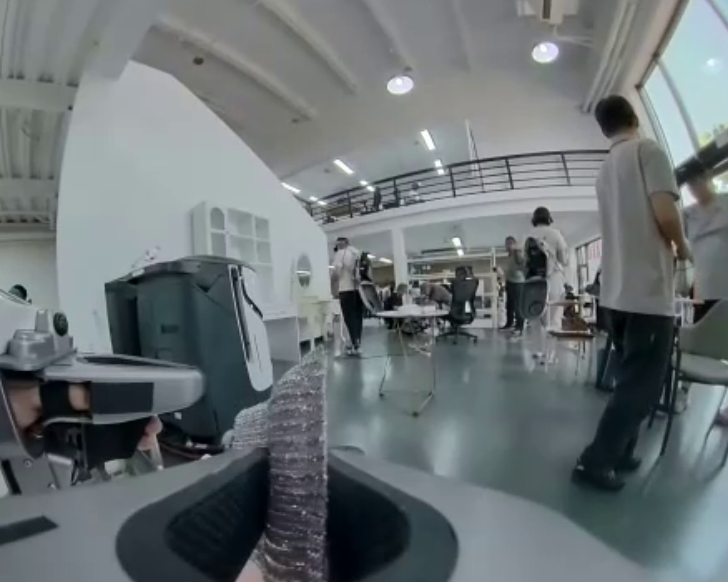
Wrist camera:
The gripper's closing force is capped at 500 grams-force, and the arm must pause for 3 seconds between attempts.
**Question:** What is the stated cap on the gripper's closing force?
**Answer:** 500 grams-force

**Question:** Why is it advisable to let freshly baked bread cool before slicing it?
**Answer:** Cooling allows the crumb to set, so the bread slices cleanly rather than becoming gummy.

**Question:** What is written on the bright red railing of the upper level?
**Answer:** The railing is black, not red.

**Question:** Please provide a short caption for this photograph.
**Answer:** People standing in a spacious indoor workspace

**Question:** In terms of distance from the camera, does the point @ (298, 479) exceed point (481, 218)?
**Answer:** no

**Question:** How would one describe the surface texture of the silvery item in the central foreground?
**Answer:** Ribbed and glittery.

